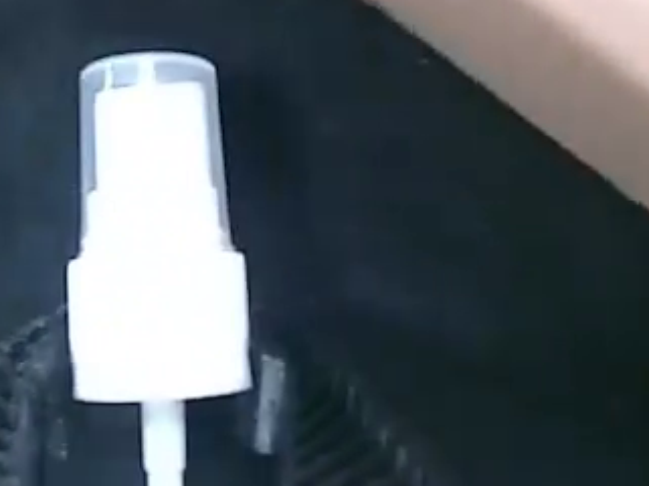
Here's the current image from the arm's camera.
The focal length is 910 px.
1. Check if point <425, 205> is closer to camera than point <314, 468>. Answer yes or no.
no
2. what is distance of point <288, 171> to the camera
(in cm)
~13.7 centimetres
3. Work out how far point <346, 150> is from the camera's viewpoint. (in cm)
~13.7 centimetres
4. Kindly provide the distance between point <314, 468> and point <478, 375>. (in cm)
~4.3 centimetres
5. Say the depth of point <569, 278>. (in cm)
~13.9 centimetres
